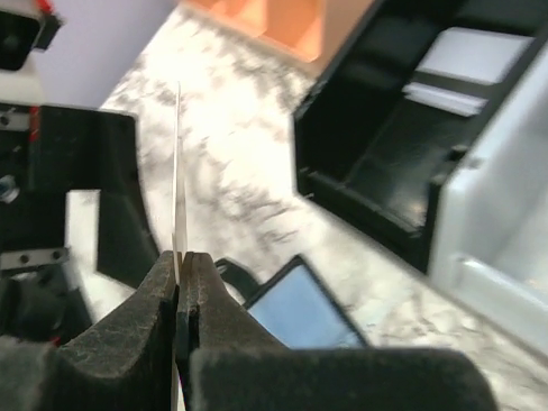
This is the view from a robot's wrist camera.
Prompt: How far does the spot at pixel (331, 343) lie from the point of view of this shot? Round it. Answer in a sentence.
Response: The spot at pixel (331, 343) appears at a camera distance of 13 inches.

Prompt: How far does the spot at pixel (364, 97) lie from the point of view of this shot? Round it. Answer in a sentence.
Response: The spot at pixel (364, 97) appears at a camera distance of 14 inches.

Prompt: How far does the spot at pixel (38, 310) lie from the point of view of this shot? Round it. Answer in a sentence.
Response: The spot at pixel (38, 310) appears at a camera distance of 19 inches.

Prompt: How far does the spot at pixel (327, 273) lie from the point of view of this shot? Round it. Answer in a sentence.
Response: The spot at pixel (327, 273) appears at a camera distance of 14 inches.

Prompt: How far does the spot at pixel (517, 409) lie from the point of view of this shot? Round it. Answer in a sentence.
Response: The spot at pixel (517, 409) appears at a camera distance of 11 inches.

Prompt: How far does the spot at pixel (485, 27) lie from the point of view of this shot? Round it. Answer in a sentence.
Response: The spot at pixel (485, 27) appears at a camera distance of 14 inches.

